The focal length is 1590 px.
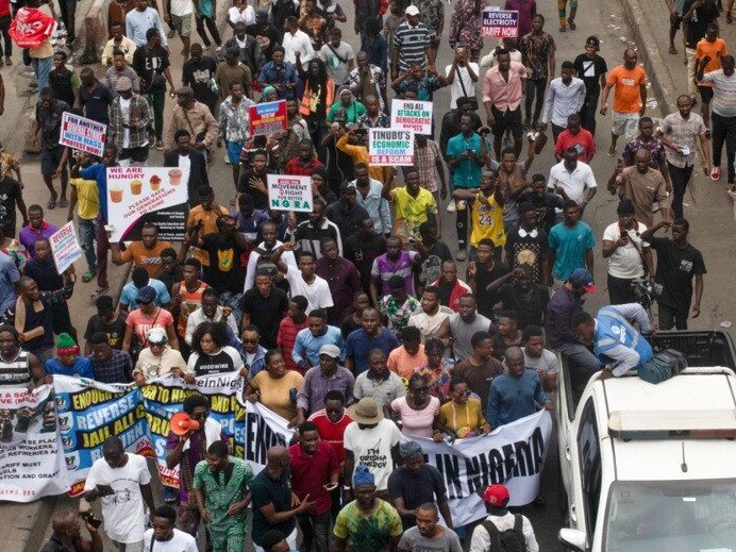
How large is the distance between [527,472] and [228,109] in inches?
285

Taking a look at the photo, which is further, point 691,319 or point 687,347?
point 691,319

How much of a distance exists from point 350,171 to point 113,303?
3.79 m

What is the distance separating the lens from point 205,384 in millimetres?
13984

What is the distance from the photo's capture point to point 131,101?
61.5 ft

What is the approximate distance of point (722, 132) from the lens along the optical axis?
19381 millimetres

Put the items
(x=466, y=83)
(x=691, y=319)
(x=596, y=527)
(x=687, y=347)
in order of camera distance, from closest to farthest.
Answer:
(x=596, y=527)
(x=687, y=347)
(x=691, y=319)
(x=466, y=83)

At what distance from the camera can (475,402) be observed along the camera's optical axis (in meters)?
13.5

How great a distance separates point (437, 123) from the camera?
21804 mm

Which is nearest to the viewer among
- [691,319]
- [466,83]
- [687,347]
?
[687,347]

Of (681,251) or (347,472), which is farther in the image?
(681,251)

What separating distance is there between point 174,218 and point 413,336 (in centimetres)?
399

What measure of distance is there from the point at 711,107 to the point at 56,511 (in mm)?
10013

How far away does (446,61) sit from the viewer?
2375 centimetres

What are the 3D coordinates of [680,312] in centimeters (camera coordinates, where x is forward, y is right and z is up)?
(1567, 308, -36)

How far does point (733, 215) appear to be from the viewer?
1938cm

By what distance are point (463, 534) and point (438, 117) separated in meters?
9.36

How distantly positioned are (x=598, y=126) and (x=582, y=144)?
387 centimetres

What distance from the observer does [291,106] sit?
18.9 metres

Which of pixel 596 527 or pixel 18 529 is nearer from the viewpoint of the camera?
pixel 596 527

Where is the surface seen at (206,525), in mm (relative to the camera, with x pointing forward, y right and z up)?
(12692, -1279, -1985)

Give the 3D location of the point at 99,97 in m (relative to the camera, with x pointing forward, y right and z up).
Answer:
(18.91, -3.19, 2.12)

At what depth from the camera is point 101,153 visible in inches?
699
